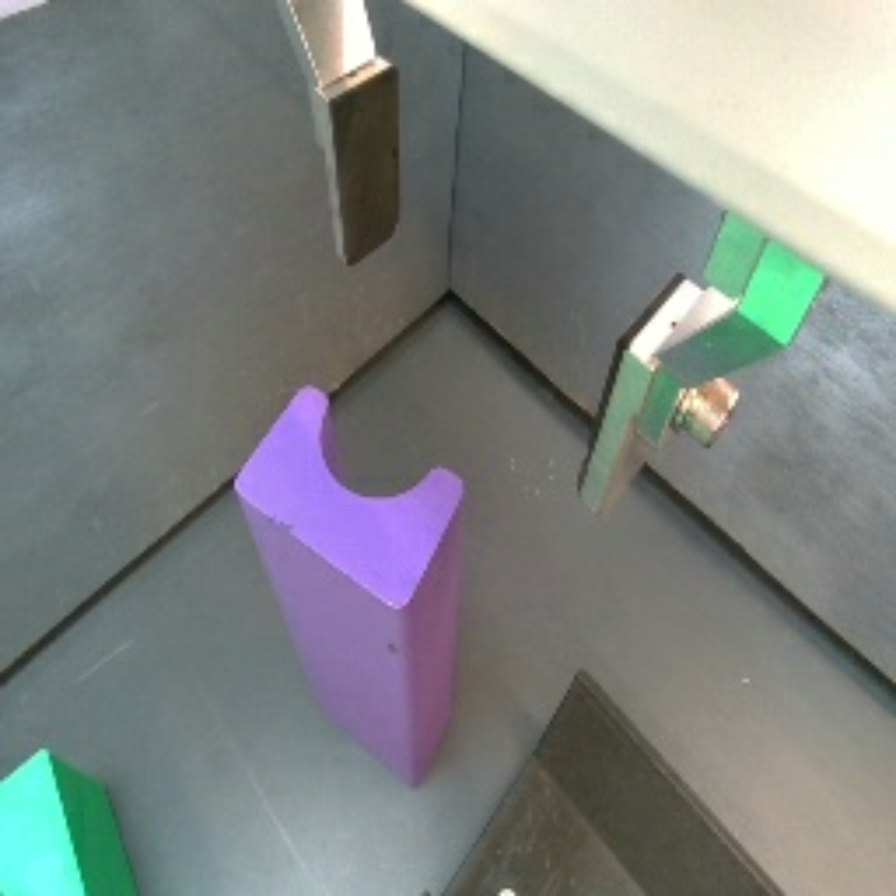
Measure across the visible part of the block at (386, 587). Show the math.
Physical span ≈ 13.9 cm
Edges: (311, 390), (443, 733)
Apparent span = √((443 − 311)² + (733 − 390)²) = 368 px
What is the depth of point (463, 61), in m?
0.41
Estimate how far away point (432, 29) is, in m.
0.40
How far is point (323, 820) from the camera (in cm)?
25.3
